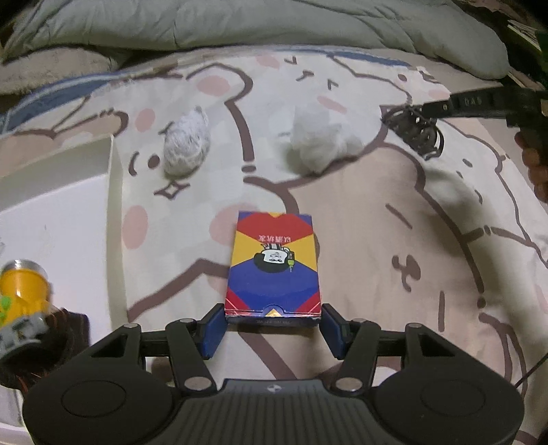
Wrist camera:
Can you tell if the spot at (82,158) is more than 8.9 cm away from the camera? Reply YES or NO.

YES

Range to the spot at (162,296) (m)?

Looks like 0.167 m.

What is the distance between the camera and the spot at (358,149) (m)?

0.212 m from the camera.

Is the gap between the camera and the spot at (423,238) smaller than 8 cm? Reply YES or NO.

NO

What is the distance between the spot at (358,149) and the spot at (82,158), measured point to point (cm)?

Approximately 27.2 cm.

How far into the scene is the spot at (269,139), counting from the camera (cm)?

Roughly 24.4 cm from the viewpoint.

